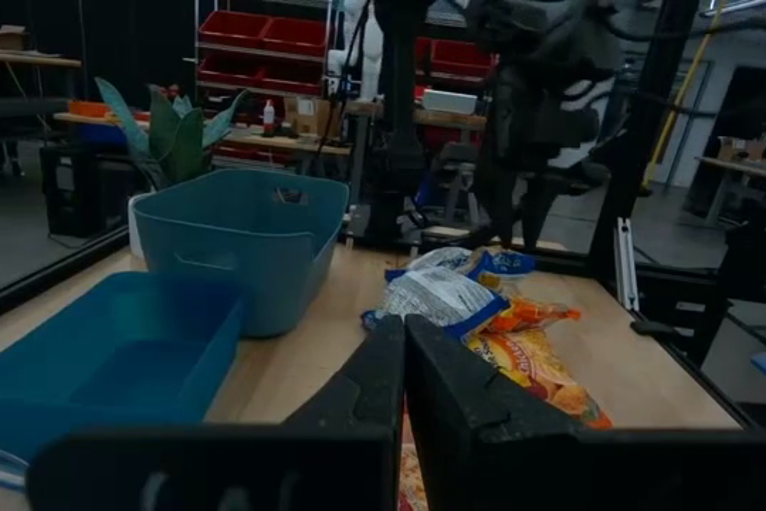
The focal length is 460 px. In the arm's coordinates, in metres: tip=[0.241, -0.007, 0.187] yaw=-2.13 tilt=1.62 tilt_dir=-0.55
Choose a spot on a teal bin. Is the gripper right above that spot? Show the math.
Teal bin: pixel (243, 242)
Where the gripper would land: below the picture
Gap right in the picture ≈ -0.115 m
Gap up in the picture ≈ 0.302 m
Picture right, in the arm's axes = (cos(yaw), sin(yaw)) = (cos(-2.13), sin(-2.13)) = (-0.531, -0.848)
Picture up, in the arm's axes = (-sin(yaw), cos(yaw)) = (0.848, -0.531)
Move = gap right × picture right + gap up × picture up = -0.115 × (-0.531, -0.848) + 0.302 × (0.848, -0.531) = (0.317, -0.063) m
Goal = tip + move = (0.241, -0.007) + (0.317, -0.063) = (0.558, -0.070) m
Distance to move = √(0.317² + (-0.063)²) = 0.323 m
Lined up (within 0.02 m)? 0.323 ≥ 0.02, so no
